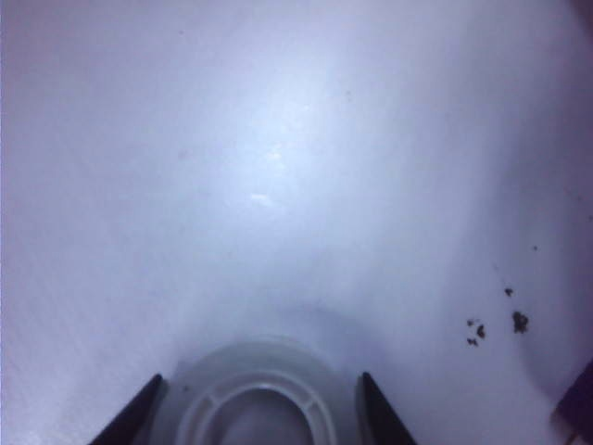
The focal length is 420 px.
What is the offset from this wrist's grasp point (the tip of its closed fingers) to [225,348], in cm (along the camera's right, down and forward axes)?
(-1.1, -0.5, 1.3)

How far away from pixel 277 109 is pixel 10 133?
75 mm

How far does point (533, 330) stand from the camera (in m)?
0.11

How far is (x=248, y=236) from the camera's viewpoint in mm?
113

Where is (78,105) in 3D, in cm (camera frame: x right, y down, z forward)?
(-6.3, -3.3, 11.9)

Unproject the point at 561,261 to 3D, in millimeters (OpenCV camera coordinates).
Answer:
(68, 11, 112)

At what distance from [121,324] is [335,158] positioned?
72 mm

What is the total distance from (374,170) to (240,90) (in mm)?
44

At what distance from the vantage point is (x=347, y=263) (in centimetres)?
11.2

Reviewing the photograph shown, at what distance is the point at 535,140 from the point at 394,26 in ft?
0.17

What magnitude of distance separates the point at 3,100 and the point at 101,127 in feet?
0.10

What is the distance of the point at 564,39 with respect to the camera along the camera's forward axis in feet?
0.40

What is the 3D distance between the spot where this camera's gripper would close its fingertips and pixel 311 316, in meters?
0.02

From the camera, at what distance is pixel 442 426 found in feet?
0.35

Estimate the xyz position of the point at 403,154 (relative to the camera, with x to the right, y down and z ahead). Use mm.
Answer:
(28, -18, 116)

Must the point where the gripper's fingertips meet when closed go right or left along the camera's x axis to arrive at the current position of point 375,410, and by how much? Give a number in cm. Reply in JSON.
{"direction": "right", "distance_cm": 2.3}

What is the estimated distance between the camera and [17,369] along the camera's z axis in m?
0.11

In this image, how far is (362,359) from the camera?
0.357 ft

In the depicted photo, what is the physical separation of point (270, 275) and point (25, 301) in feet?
0.21

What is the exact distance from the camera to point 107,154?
0.384 feet

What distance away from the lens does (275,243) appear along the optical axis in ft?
0.37
